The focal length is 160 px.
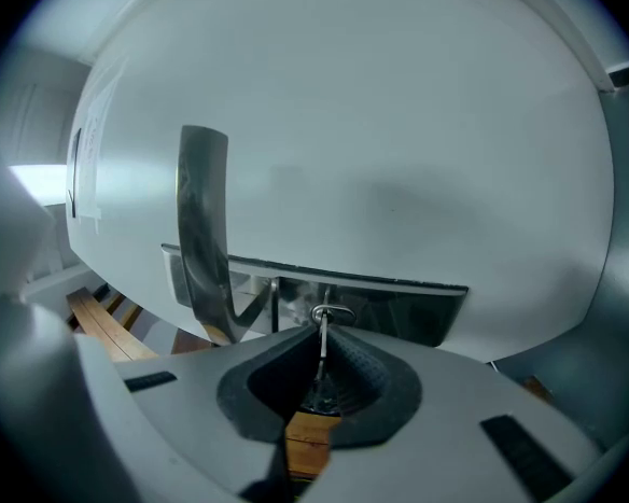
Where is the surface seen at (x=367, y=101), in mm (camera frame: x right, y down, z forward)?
(40, -115, 94)

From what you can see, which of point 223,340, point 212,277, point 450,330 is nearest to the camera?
point 212,277

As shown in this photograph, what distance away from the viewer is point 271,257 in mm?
138

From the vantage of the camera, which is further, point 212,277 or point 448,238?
point 448,238

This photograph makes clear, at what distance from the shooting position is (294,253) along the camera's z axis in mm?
135

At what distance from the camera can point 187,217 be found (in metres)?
0.066

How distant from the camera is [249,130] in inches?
4.41

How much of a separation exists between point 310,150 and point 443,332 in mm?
215

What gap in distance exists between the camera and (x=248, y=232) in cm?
13.5

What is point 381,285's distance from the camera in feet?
0.424

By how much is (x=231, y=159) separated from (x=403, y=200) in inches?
5.73

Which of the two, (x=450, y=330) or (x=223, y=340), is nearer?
(x=223, y=340)

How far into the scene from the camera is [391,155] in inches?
4.09

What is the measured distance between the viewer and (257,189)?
12.5 centimetres

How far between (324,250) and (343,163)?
0.069m

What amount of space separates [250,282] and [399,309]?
0.441 ft

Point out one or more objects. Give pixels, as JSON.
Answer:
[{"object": "key", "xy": [322, 347]}]

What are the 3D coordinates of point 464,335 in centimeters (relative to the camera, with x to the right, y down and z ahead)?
(17.5, 10.0, 13.6)
